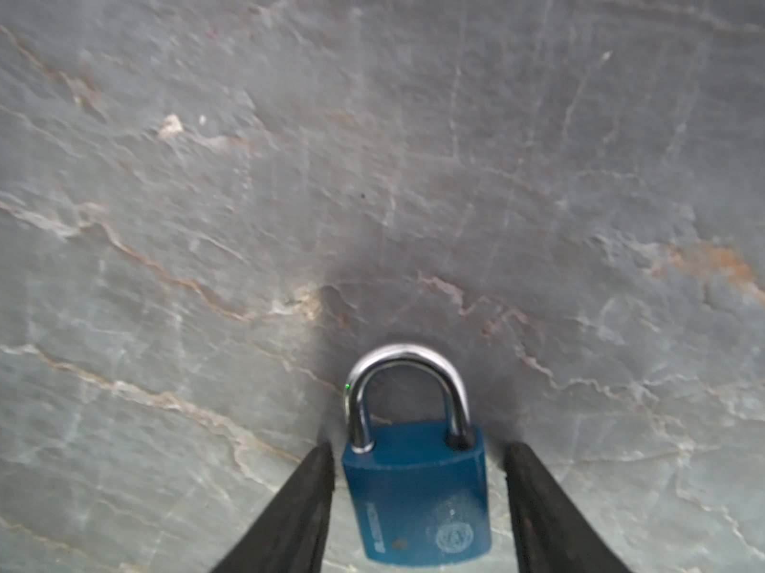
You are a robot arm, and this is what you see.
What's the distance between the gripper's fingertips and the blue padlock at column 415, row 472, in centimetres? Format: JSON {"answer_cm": 1.0}
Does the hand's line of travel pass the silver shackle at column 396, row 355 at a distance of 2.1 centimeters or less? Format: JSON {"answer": false}
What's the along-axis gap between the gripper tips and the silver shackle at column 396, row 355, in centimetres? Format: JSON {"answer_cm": 0.7}
